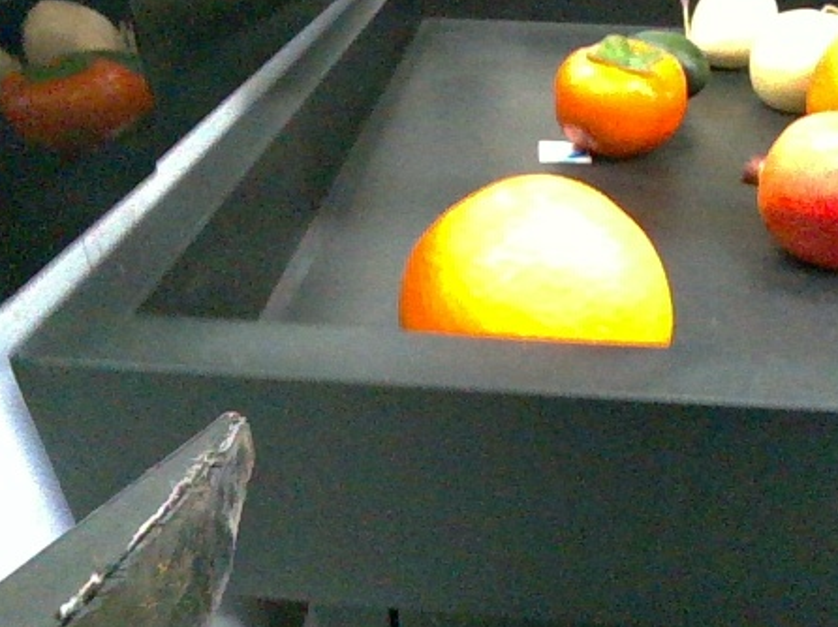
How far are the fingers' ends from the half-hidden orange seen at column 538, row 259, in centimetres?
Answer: About 13.1 centimetres straight-line.
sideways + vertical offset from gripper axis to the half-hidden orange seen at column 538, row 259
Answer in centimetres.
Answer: Shift 0.9 centimetres to the right and 3.8 centimetres down.
